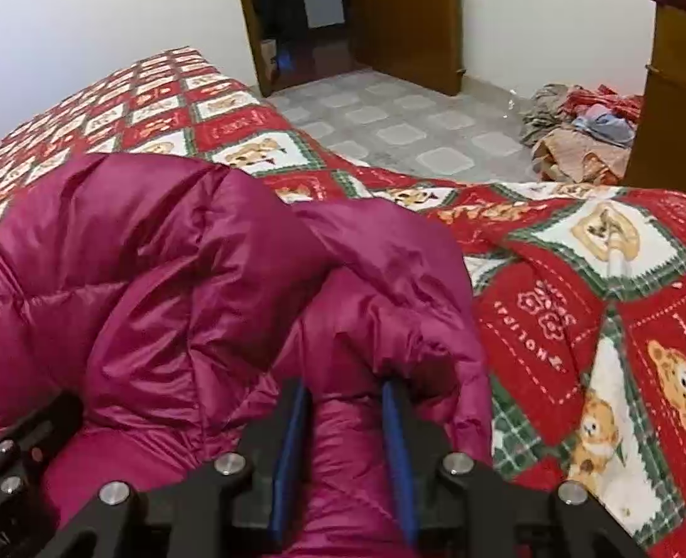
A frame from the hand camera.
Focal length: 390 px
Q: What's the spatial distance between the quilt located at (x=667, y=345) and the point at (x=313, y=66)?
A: roughly 303.6 centimetres
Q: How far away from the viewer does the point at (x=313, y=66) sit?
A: 264.8 centimetres from the camera.
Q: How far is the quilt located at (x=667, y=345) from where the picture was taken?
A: The camera is 14.1 centimetres from the quilt located at (x=667, y=345).
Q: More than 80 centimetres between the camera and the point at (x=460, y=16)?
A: yes
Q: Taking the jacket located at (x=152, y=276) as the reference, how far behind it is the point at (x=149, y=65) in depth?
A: Depth difference is 78.1 centimetres.
